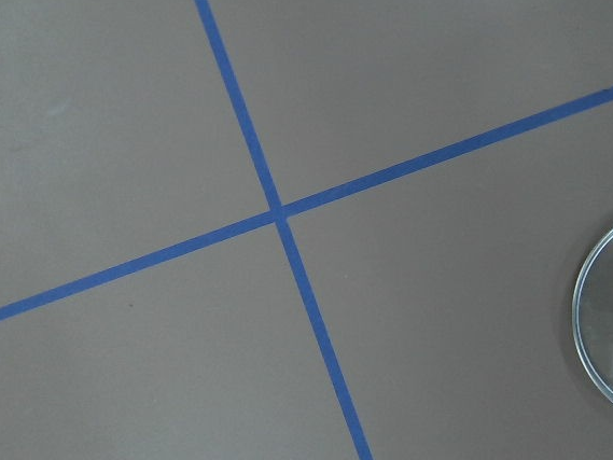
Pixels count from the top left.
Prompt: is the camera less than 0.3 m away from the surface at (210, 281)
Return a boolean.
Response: false

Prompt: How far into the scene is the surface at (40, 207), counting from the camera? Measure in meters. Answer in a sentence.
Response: It's roughly 0.410 m from the lens.

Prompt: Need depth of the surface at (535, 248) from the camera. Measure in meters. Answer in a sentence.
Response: I'd estimate 0.383 m.

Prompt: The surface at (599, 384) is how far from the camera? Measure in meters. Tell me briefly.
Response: About 0.377 m from the camera.

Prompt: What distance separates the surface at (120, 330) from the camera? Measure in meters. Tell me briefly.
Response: Roughly 0.405 m from the viewpoint.

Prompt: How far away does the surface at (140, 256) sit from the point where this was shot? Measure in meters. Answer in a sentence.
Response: It's 0.404 m away.

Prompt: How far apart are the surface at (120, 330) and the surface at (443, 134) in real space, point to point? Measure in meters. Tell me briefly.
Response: approx 0.301 m

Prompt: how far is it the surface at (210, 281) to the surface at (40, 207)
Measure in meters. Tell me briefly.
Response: Straight line: 0.154 m.

